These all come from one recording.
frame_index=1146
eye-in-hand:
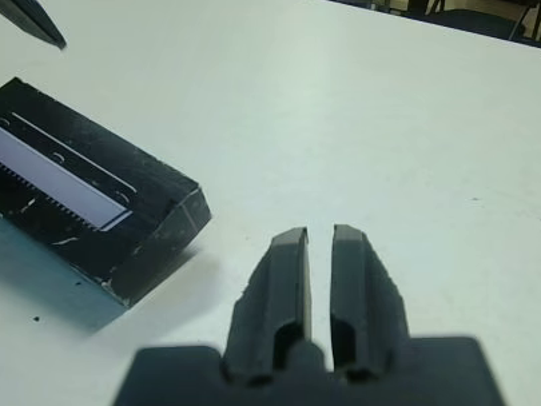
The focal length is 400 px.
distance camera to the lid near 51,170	6.8 in
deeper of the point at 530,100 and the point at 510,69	the point at 510,69
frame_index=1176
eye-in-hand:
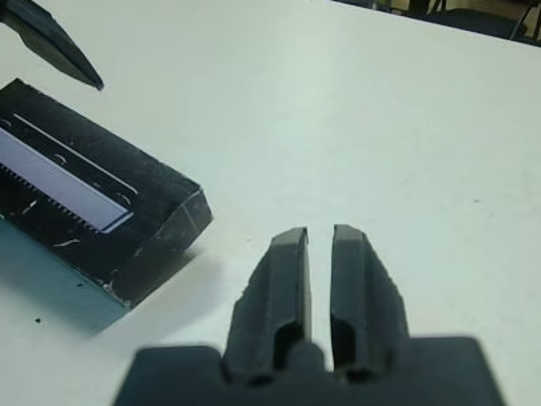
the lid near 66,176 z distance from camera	6.8 in
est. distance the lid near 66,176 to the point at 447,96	12.7 in
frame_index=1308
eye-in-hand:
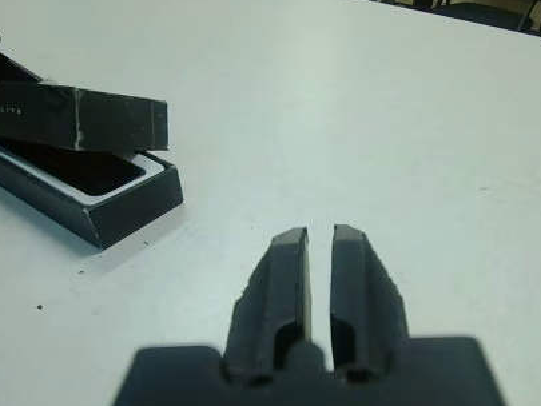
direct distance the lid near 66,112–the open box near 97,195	1.5 in
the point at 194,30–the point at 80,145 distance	13.0 in
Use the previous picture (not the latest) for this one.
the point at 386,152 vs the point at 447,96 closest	the point at 386,152
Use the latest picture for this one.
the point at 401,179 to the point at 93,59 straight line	12.0 in
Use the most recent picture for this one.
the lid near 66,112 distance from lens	7.5 in
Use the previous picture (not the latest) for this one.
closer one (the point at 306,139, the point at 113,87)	the point at 306,139
